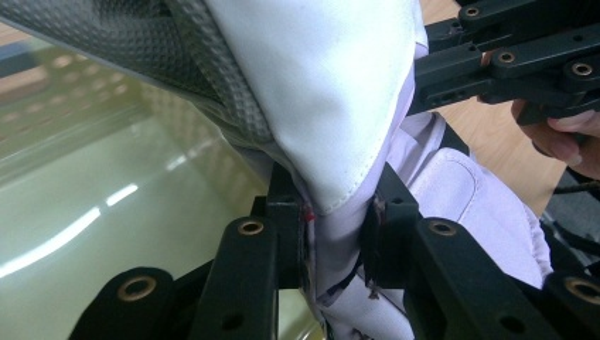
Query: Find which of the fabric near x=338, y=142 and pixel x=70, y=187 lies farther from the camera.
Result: Pixel x=70, y=187 is the farther one.
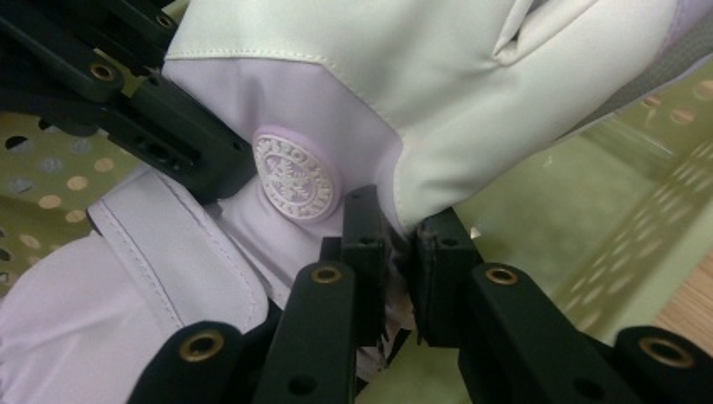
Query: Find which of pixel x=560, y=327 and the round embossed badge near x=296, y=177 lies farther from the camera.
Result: The round embossed badge near x=296, y=177 is the farther one.
